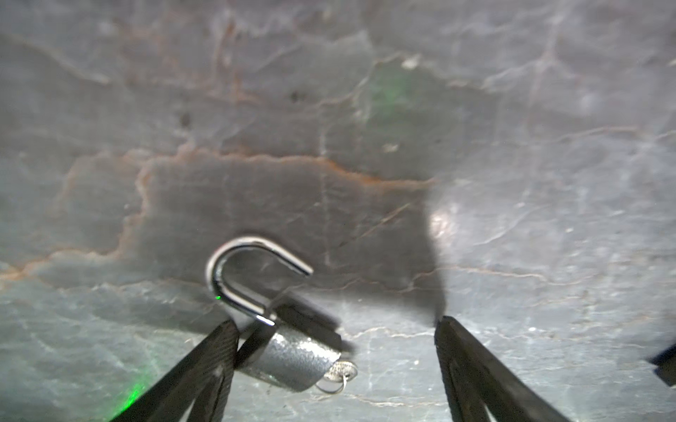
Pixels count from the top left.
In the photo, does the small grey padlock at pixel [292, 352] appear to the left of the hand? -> yes
